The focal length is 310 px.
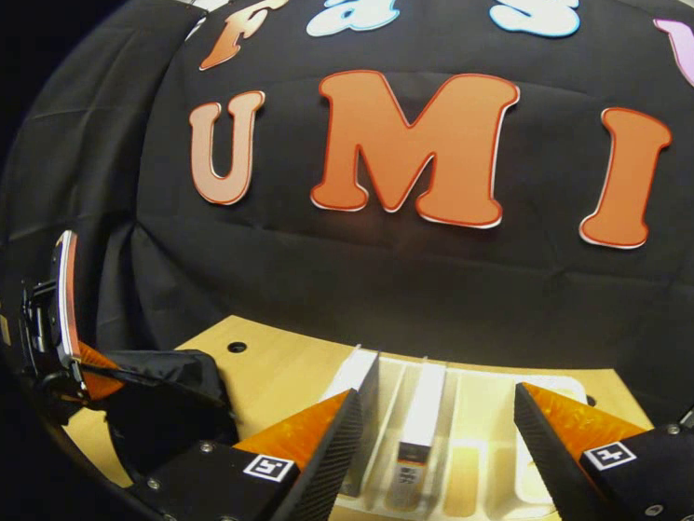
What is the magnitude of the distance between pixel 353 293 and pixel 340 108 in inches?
16.84

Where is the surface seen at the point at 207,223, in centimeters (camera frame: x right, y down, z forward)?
(-38.5, -10.9, 74.0)

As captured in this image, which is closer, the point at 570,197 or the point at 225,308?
the point at 570,197

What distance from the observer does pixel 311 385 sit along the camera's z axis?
570 mm

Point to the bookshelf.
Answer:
[497,486]

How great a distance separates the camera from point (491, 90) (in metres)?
0.38

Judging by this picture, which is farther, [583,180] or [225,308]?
[225,308]

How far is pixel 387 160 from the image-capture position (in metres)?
0.49

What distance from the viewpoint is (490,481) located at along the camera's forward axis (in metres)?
0.28

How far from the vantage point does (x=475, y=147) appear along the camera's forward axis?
1.400 feet

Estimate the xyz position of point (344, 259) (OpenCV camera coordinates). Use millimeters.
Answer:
(-6, -2, 619)

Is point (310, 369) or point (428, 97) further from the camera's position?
point (310, 369)

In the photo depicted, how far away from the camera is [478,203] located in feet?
1.52

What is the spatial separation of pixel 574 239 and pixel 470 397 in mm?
365

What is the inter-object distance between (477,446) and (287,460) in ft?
1.47

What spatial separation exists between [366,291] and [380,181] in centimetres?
26.3

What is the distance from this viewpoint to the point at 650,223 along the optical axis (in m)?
0.34

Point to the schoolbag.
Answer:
(168, 402)

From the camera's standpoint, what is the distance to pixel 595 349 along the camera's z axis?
48.3 centimetres
